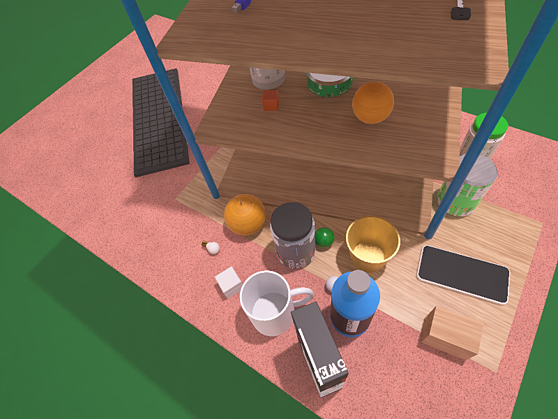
**Question:** What depth does the camera see the mug at pixel (270, 302) at?
**Answer:** The camera depth at the mug at pixel (270, 302) is 647 mm.

**Question:** the depth at the block at pixel (229, 282)?
**Answer:** The block at pixel (229, 282) appears at a camera distance of 640 mm.

**Question:** The mug at pixel (270, 302) to the spot at pixel (556, 391), how far?
**Answer:** Going straight from the mug at pixel (270, 302) to the spot at pixel (556, 391) covers 1307 mm.

**Question:** I want to know how far the spot at pixel (23, 382) is from the camera.
**Answer:** The depth of the spot at pixel (23, 382) is 1508 mm.

**Question:** Is the cup at pixel (372, 242) at less than 330 mm from the camera?
**Answer:** No

**Question:** I need to know which is nearer the camera, the spot at pixel (318, 164) or the spot at pixel (457, 417).
**Answer:** Of the spot at pixel (318, 164) and the spot at pixel (457, 417), the camera is closer to the spot at pixel (457, 417).

**Question:** Of the two, the spot at pixel (112, 53) and the bulb at pixel (211, 246), which is closest to the camera?
**Answer:** Of the spot at pixel (112, 53) and the bulb at pixel (211, 246), the camera is closer to the bulb at pixel (211, 246).

**Question:** Let me know the depth of the spot at pixel (178, 91).
**Answer:** As far as I can tell, the spot at pixel (178, 91) is 966 mm from the camera.

